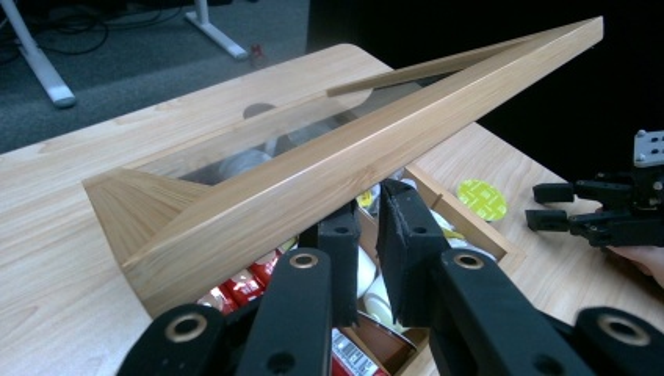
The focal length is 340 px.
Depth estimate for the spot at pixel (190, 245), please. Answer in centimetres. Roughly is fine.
7 centimetres
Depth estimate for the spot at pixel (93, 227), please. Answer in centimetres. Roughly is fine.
30 centimetres
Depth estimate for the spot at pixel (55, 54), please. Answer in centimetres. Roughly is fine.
151 centimetres
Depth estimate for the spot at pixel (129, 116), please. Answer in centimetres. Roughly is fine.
39 centimetres
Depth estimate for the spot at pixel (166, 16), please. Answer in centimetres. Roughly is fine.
188 centimetres
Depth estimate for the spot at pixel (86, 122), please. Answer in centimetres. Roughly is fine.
127 centimetres
